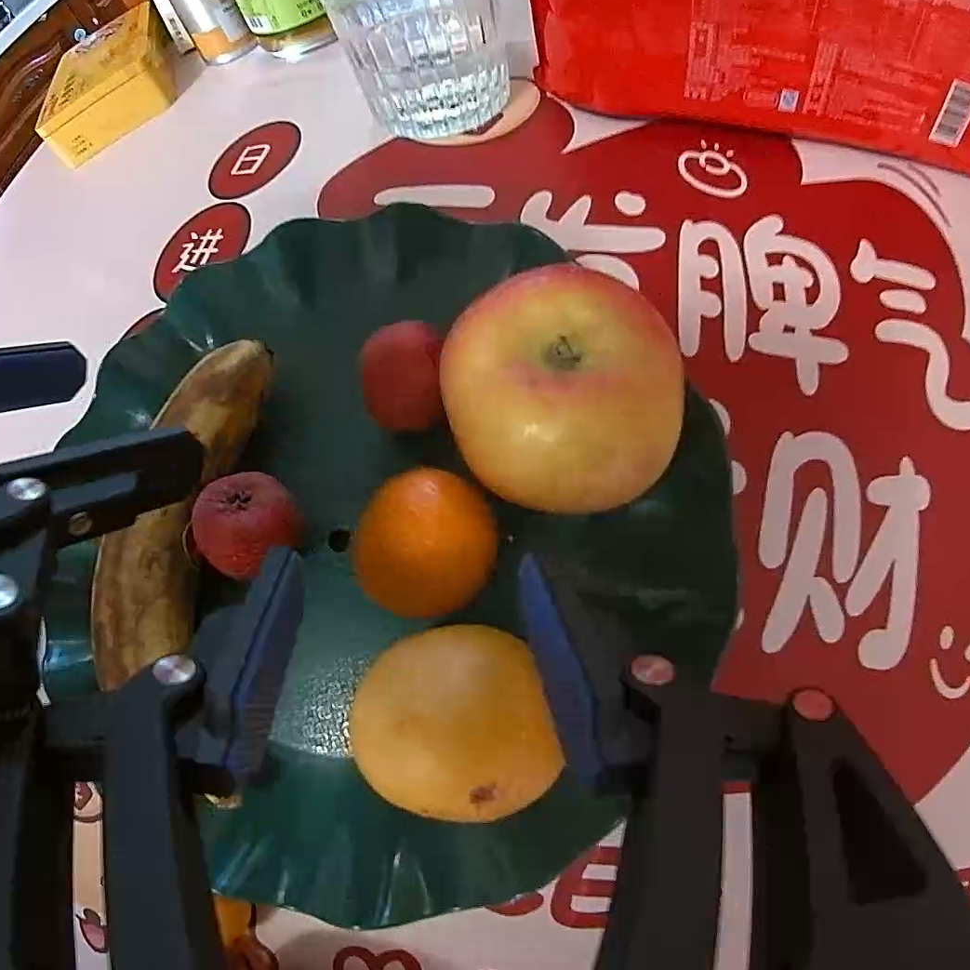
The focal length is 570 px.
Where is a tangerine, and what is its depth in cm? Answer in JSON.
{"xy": [425, 542], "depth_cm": 13.7}
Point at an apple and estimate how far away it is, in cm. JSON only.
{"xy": [563, 387], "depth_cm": 12.5}
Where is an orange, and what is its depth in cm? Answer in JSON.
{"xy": [453, 722], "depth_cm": 10.7}
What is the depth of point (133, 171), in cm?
32.5
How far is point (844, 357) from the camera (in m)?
0.166
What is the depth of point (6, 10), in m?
0.796
